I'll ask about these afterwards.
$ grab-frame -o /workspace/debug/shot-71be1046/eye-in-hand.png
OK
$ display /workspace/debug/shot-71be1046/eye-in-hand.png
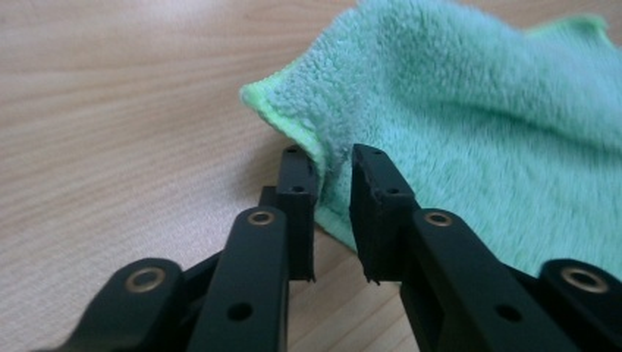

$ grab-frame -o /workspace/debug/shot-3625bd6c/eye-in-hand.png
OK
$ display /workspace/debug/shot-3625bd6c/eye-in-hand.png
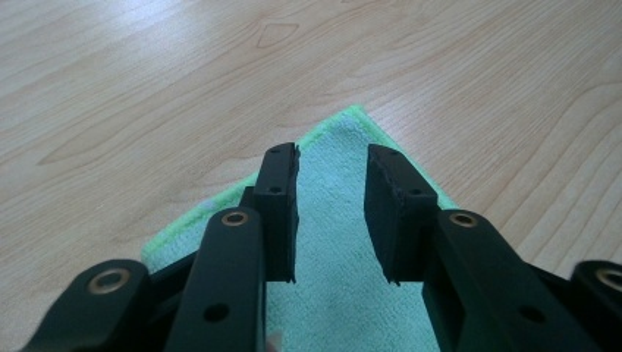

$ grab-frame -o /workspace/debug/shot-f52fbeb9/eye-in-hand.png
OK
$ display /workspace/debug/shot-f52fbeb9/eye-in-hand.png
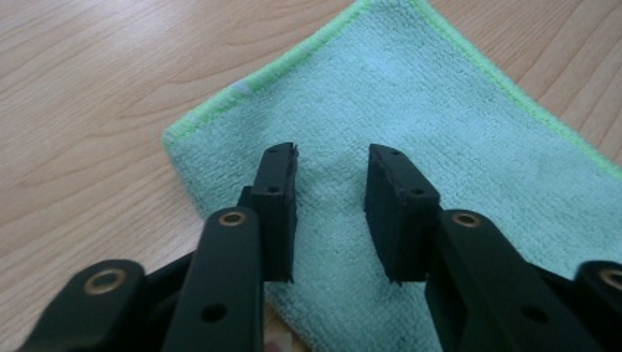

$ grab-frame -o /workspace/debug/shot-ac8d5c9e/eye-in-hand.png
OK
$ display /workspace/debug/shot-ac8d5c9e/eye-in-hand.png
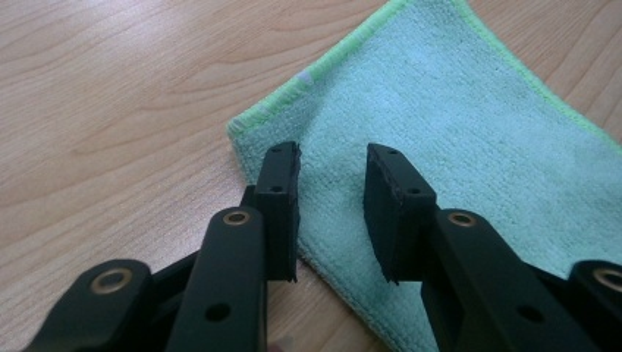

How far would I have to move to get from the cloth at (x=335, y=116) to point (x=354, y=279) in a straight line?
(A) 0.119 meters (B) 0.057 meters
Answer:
(B) 0.057 meters
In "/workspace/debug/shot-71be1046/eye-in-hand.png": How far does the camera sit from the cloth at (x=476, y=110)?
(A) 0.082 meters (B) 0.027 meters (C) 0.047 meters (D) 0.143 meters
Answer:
(D) 0.143 meters
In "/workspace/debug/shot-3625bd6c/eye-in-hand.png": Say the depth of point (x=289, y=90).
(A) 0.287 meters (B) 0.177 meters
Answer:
(B) 0.177 meters
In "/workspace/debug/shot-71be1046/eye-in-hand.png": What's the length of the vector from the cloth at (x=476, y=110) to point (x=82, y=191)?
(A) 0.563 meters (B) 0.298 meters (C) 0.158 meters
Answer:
(C) 0.158 meters
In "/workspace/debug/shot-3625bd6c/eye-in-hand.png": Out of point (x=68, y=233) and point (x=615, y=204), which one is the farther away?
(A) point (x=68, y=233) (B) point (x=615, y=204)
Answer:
(B) point (x=615, y=204)
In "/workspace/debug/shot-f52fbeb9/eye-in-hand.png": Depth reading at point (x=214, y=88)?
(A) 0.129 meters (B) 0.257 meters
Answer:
(A) 0.129 meters
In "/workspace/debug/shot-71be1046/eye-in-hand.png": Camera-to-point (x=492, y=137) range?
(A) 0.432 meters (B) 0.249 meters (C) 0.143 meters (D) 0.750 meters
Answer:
(C) 0.143 meters
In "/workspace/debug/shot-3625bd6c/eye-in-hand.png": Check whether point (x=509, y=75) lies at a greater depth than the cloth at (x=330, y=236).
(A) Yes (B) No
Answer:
(A) Yes
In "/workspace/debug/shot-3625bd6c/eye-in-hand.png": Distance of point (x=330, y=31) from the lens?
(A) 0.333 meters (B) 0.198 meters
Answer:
(B) 0.198 meters
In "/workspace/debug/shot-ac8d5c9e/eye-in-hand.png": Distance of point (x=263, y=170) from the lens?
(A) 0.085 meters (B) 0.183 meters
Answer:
(A) 0.085 meters
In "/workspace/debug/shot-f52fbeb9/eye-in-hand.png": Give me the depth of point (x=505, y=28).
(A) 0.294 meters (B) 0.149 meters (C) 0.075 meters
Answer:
(B) 0.149 meters
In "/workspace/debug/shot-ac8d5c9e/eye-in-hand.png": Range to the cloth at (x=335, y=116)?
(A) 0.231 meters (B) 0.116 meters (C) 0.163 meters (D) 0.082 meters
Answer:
(B) 0.116 meters
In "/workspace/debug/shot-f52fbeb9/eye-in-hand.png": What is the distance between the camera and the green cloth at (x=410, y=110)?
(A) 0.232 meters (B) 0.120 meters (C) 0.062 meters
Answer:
(B) 0.120 meters
